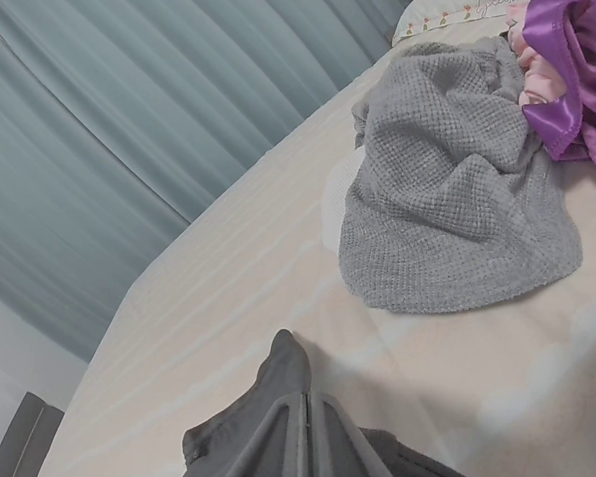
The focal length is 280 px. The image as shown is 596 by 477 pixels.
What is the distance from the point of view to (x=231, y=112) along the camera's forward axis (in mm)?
1224

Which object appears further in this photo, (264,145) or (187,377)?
(264,145)

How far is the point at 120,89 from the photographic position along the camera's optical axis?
3.662 feet

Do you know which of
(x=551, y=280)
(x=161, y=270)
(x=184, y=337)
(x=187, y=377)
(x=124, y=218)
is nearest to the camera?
(x=551, y=280)

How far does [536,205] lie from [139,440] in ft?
1.390

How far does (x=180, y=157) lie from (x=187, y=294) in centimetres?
100.3

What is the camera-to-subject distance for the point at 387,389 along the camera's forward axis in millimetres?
135

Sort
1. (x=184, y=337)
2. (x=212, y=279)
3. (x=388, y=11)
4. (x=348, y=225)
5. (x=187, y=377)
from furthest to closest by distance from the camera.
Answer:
1. (x=388, y=11)
2. (x=212, y=279)
3. (x=184, y=337)
4. (x=187, y=377)
5. (x=348, y=225)

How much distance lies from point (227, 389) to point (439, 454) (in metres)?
0.181

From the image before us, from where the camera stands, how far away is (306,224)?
1.131ft

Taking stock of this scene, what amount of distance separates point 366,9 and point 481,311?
147.6cm

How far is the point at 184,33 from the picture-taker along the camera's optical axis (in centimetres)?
104.7

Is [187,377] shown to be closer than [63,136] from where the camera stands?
Yes

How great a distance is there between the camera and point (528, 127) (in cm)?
12.7

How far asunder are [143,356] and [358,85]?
885 mm

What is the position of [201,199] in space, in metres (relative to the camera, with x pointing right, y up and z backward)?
(-0.486, 0.200, -1.384)

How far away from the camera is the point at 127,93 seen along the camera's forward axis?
1.129 meters

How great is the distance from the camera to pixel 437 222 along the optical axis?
139 mm

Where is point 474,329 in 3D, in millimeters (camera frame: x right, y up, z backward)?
(89, -45, -125)

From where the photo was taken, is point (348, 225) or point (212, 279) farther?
point (212, 279)

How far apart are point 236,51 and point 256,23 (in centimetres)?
15.5

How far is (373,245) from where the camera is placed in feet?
0.565

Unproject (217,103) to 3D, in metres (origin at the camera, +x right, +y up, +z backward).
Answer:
(-0.364, 0.616, -1.201)
